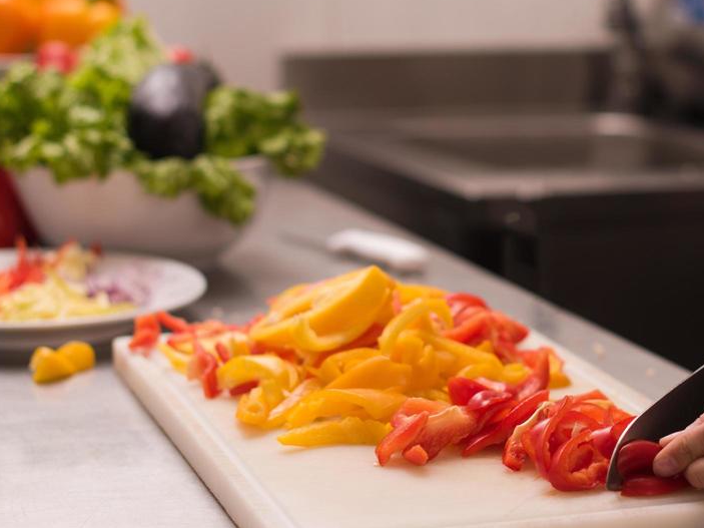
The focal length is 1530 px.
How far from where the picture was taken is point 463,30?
9.16 feet

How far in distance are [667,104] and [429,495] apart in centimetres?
204

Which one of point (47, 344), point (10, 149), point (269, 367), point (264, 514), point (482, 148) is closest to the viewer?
point (264, 514)

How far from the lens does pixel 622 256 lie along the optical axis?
6.69ft

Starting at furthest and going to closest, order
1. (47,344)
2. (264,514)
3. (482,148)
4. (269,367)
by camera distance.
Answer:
1. (482,148)
2. (47,344)
3. (269,367)
4. (264,514)

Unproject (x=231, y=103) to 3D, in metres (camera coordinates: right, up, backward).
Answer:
(-0.12, 0.16, -1.57)

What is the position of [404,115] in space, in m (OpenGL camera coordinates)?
(0.09, 0.27, -2.77)

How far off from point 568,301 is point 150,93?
0.73 m

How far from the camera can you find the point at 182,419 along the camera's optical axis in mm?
1033

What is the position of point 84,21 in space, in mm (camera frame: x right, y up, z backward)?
(-323, 293, -1856)

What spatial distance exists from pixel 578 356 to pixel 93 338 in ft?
1.33

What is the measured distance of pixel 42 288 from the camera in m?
1.35

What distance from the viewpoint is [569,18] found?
9.36 ft

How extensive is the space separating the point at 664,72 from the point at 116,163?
5.09 feet

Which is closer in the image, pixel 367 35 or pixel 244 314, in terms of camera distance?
pixel 244 314

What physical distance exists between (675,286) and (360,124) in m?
0.81

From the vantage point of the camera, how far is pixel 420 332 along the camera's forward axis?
3.39 feet

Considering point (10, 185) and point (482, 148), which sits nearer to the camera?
point (10, 185)

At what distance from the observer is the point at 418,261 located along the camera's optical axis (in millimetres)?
1553

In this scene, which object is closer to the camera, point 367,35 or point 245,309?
point 245,309

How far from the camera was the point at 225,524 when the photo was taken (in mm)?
904

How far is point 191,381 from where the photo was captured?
43.9 inches

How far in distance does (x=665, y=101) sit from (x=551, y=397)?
1.83 m
